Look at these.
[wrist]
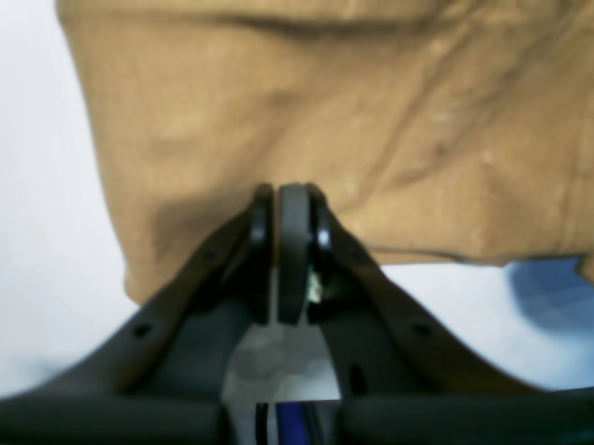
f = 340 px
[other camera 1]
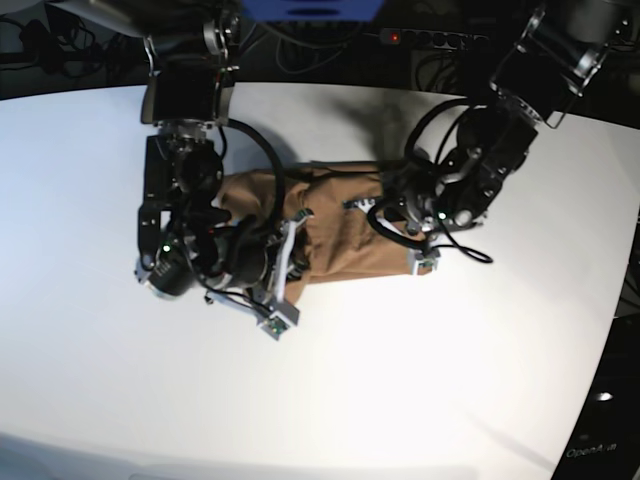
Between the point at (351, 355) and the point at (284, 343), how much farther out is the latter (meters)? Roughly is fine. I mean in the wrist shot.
0.09

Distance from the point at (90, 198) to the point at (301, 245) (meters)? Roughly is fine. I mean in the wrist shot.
0.08

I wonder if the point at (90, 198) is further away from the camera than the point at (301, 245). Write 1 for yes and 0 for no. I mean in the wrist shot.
1

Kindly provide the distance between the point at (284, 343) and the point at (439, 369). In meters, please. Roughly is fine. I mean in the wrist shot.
0.13

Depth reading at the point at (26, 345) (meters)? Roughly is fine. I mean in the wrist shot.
0.15

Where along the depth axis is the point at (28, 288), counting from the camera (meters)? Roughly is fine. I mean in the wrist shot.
0.14

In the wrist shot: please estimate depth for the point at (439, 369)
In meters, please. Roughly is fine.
0.06

